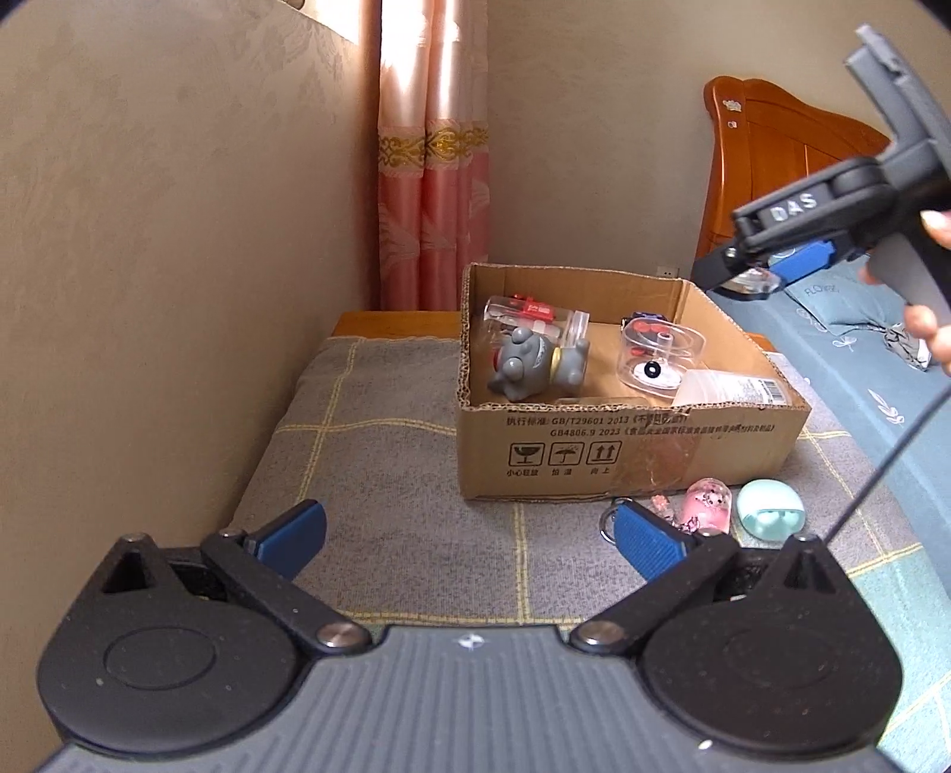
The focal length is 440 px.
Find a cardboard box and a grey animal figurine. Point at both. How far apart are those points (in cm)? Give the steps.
Cardboard box: pixel (612, 444), depth ≈ 25.6 cm
Grey animal figurine: pixel (529, 363), depth ≈ 32.1 cm
Gap in the image plane ≈ 6.8 cm
Depth gap = 32.1 − 25.6 = 6.5 cm
Distance = √(gap in the image plane² + depth gap²) = √(6.8² + 6.5²) = 9.4 cm
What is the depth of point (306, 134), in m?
0.381
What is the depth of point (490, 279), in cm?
44.6
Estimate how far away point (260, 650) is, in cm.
5.3
